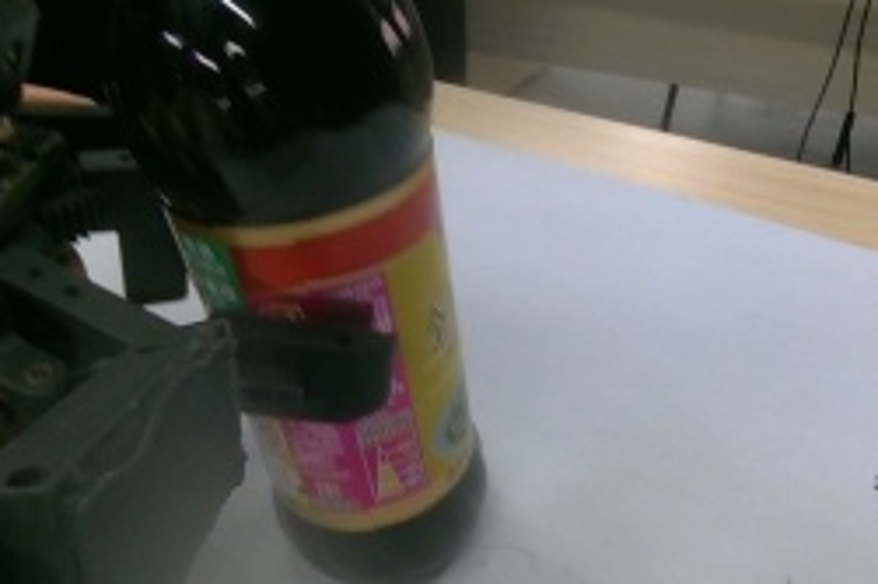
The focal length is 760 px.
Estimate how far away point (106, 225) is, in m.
0.196
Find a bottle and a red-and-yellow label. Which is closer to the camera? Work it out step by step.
Bottle: at (267, 47), depth ≈ 13.2 cm
Red-and-yellow label: at (365, 470), depth ≈ 19.0 cm
Comparison: 13.2 < 19.0
Answer: bottle
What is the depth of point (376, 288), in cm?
16.2
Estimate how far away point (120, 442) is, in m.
0.068
